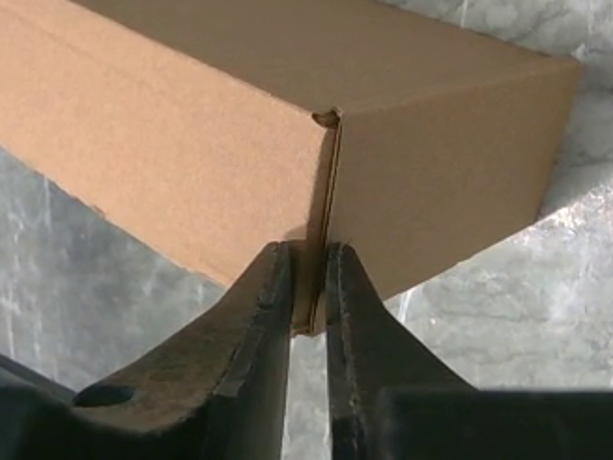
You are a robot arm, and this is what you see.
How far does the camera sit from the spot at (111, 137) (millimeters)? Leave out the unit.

185

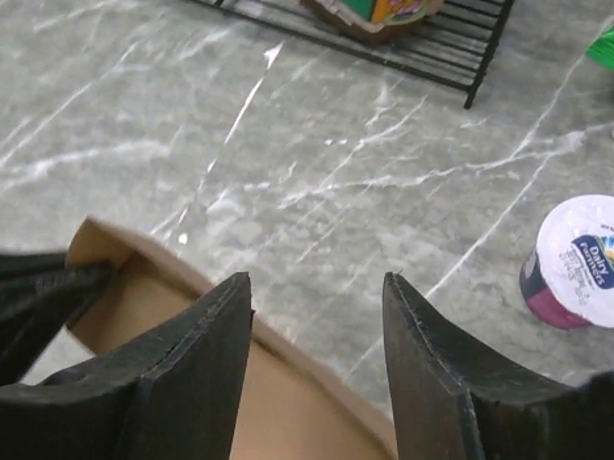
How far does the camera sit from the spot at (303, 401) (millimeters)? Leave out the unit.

229

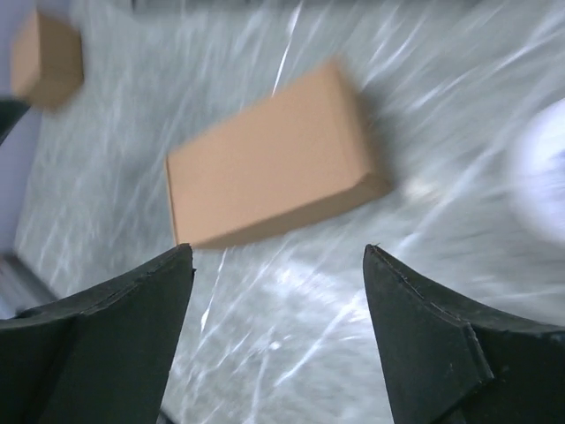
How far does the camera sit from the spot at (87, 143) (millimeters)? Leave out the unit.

518

